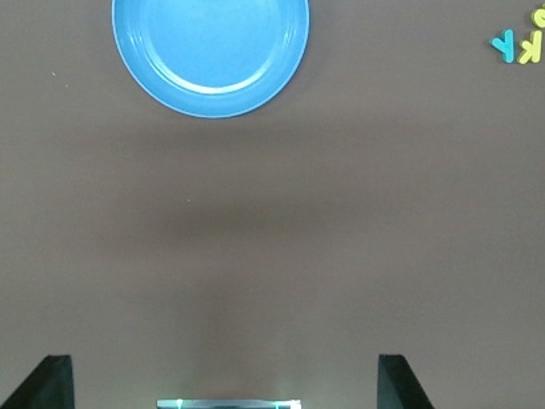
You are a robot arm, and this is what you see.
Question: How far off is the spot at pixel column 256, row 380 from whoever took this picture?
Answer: About 70.0cm.

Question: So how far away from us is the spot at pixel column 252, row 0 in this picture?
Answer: About 51.3cm.

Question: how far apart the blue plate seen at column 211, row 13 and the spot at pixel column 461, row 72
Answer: About 27.7cm.

